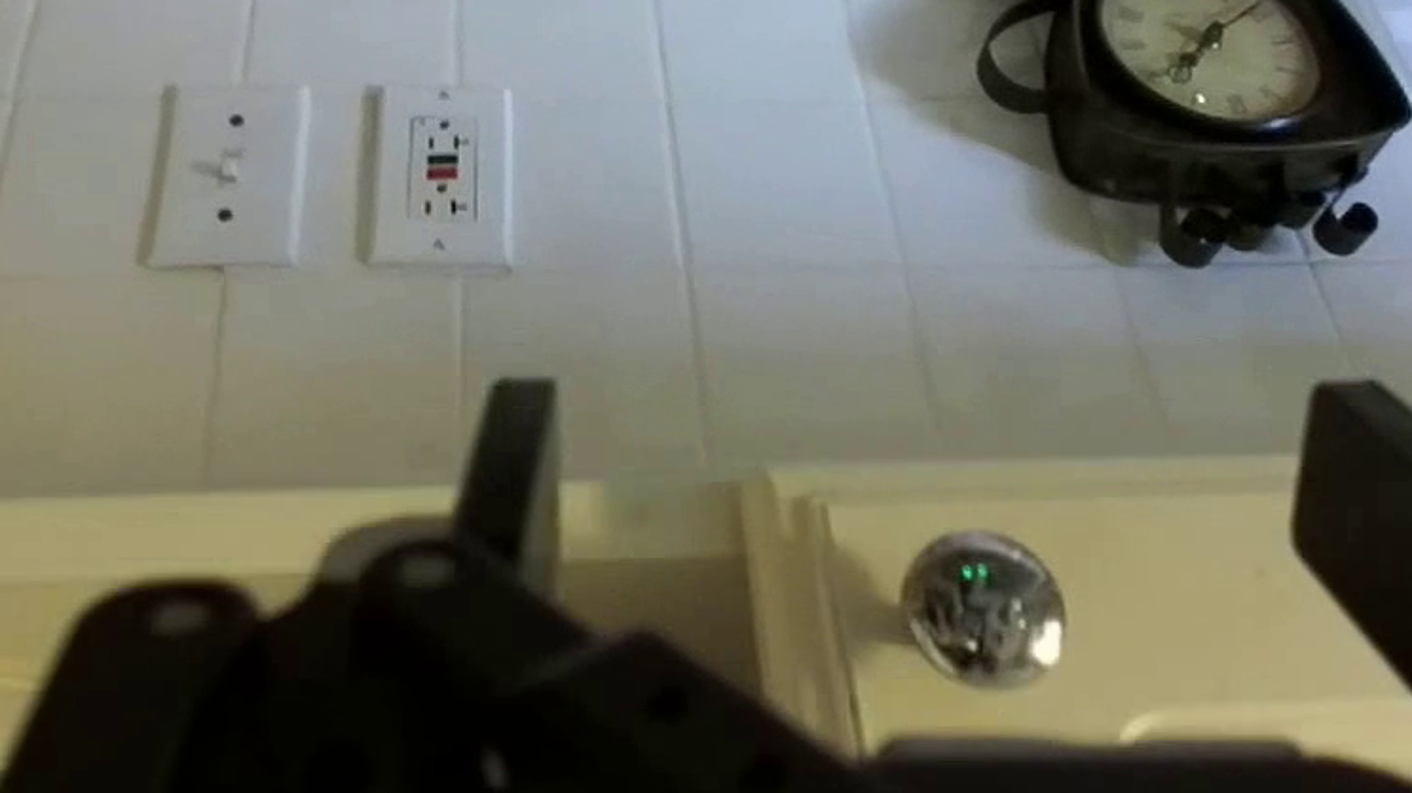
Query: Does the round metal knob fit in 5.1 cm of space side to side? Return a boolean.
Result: True
